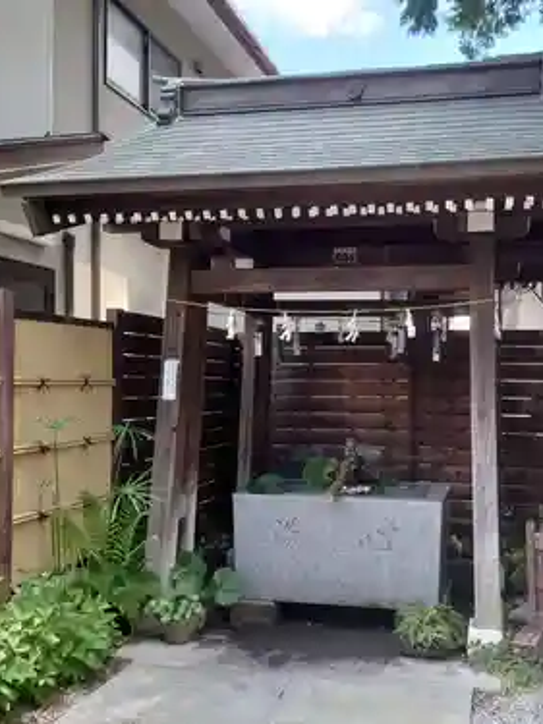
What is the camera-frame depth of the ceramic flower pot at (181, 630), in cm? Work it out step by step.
Edges: (162, 635), (204, 623)
Real size across the line of sight ≈ 28.3 cm
Apparent size = √((204 − 162)² + (635 − 623)²) = 44 px
Focal length ≈ 780 px
Depth = focal length × real size / apparent size = 780 × 28.3 / 44 = 501.7 cm
